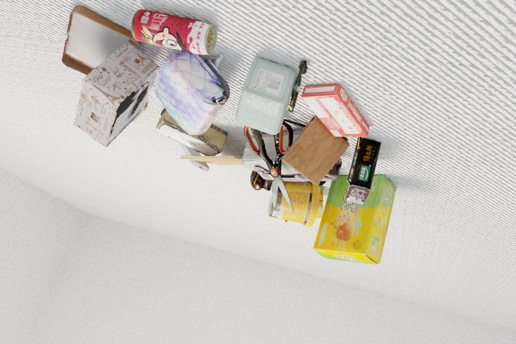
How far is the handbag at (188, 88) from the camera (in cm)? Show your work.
Opposite edges: (163, 60), (214, 119)
True span ~ 15.1 cm
Apparent span = sqrt((214 - 163)**2 + (119 - 60)**2) = 78 px
Focal length ~ 460 px
Distance from the camera = focal length * true span / apparent span = 460 * 15.1 / 78 = 89.1 cm
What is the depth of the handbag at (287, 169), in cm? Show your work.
Opposite edges: (242, 156), (341, 160)
True span ~ 23.5 cm
Apparent span = sqrt((341 - 242)**2 + (160 - 156)**2) = 99 px
Distance from the camera = focal length * true span / apparent span = 460 * 23.5 / 99 = 109.2 cm
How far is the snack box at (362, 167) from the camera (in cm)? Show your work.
Opposite edges: (369, 139), (354, 203)
True span ~ 14.0 cm
Apparent span = sqrt((369 - 354)**2 + (203 - 139)**2) = 66 px
Distance from the camera = focal length * true span / apparent span = 460 * 14.0 / 66 = 97.6 cm
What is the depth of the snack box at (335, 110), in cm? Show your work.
Opposite edges: (315, 84), (358, 137)
True span ~ 12.9 cm
Apparent span = sqrt((358 - 315)**2 + (137 - 84)**2) = 68 px
Distance from the camera = focal length * true span / apparent span = 460 * 12.9 / 68 = 87.3 cm
